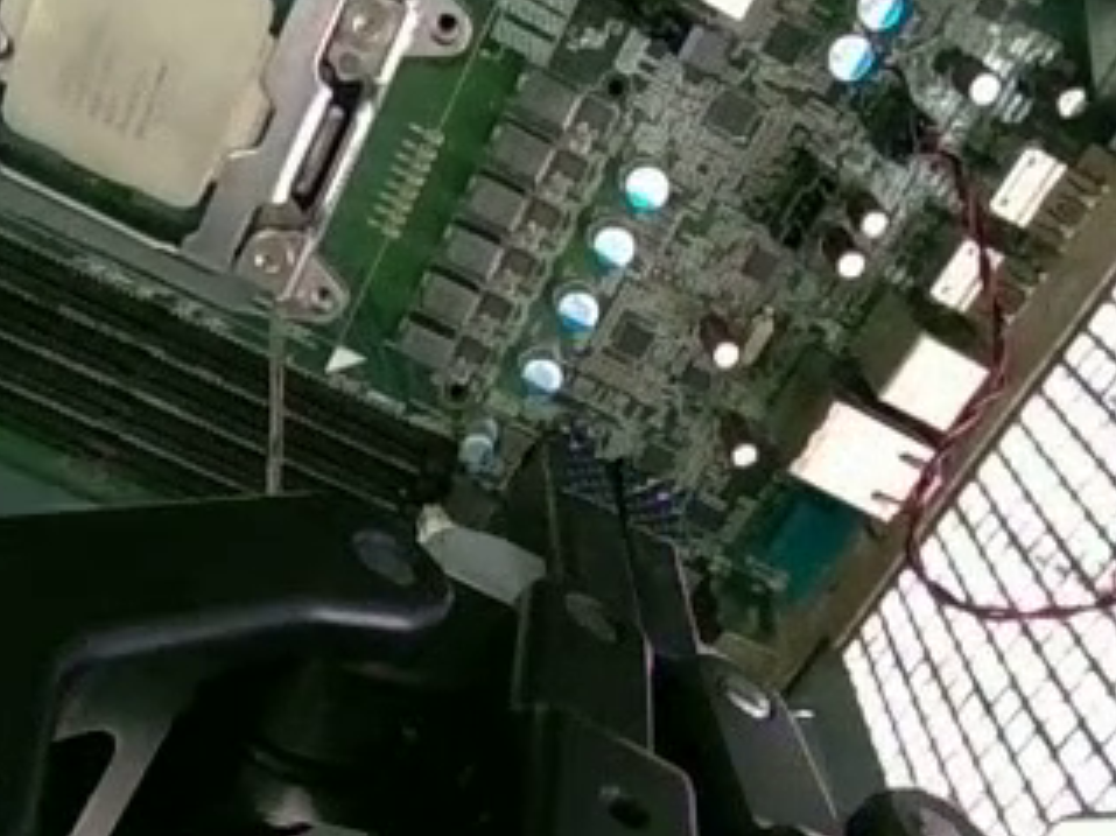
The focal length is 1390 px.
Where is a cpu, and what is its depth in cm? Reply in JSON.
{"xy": [138, 50], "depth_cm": 24.2}
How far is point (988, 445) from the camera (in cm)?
24.7
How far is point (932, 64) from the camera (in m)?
0.246
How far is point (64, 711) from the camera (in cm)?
8.8
